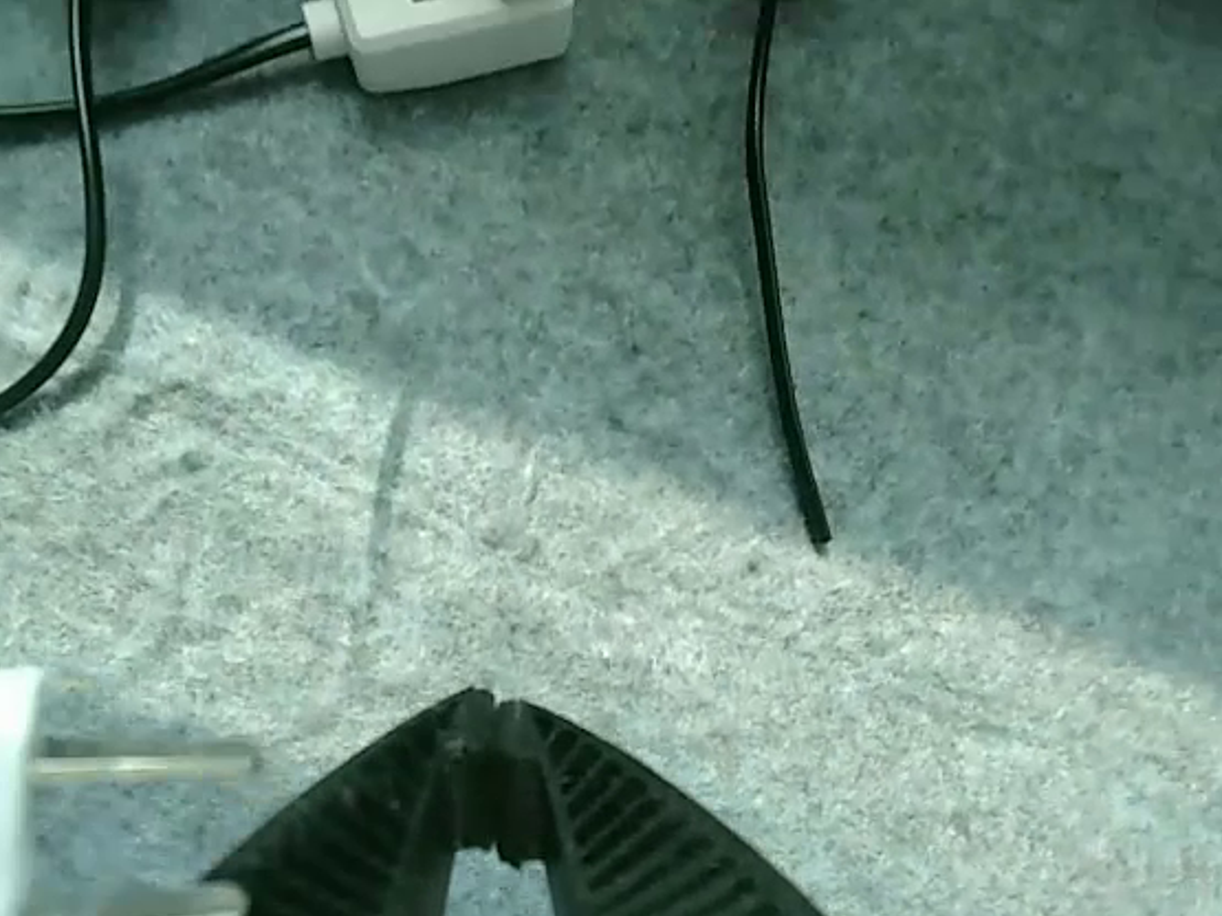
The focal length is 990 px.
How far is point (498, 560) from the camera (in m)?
0.209
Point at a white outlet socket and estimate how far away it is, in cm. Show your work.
Location: (437, 27)
Opposite edges: (311, 41), (569, 41)
Size in the image = 569 - 311 = 258 px
Actual size: about 5.5 cm
Distance = focal length * actual size / size in the image = 990 * 5.5 / 258 = 21.1 cm
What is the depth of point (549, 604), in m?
0.209
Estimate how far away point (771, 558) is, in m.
0.217
